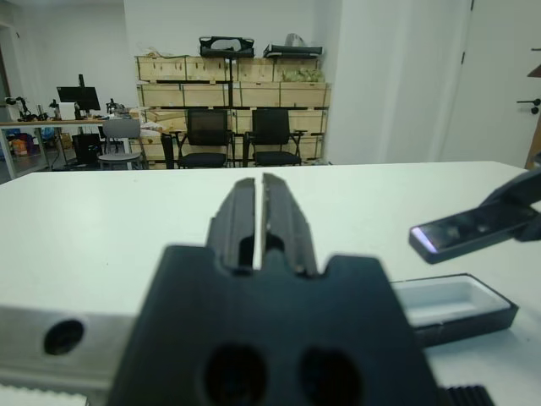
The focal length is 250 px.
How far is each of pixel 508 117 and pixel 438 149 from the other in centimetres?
69.6

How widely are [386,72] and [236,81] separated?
143.9 centimetres

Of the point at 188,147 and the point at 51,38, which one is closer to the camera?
the point at 188,147

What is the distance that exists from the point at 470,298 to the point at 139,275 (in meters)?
0.32

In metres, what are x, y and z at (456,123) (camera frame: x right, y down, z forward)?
(1.800, -0.731, 2.223)

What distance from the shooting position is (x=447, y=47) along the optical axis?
216.5 cm

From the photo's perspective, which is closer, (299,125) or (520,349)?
(520,349)

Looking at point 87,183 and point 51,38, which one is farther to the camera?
point 51,38

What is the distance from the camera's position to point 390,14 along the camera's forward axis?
213.4cm

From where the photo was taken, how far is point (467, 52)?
2066 mm

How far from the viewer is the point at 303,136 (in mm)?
2769

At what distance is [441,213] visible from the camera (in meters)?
0.40

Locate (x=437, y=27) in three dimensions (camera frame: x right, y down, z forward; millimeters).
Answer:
(1582, -1541, 2122)

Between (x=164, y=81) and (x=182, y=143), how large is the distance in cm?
67.9

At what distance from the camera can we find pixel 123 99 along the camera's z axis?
3.58 m

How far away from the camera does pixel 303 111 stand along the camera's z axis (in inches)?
105.35

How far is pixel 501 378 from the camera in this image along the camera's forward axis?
15.5 centimetres

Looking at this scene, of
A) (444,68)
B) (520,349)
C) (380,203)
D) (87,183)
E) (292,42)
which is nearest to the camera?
(520,349)

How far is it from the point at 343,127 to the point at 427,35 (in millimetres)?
1005

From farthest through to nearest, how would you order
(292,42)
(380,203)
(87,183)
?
(292,42) > (87,183) > (380,203)

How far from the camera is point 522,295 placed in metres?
0.23

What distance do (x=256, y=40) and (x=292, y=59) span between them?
60.7cm

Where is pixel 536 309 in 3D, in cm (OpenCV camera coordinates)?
(24.8, 9.2, 20.8)
